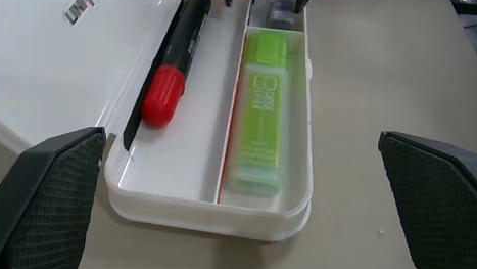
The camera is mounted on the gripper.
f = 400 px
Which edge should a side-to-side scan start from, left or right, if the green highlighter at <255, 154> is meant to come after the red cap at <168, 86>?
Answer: left
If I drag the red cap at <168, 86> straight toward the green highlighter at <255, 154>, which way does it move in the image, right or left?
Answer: right
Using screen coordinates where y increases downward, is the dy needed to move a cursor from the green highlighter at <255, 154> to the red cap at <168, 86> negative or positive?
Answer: negative
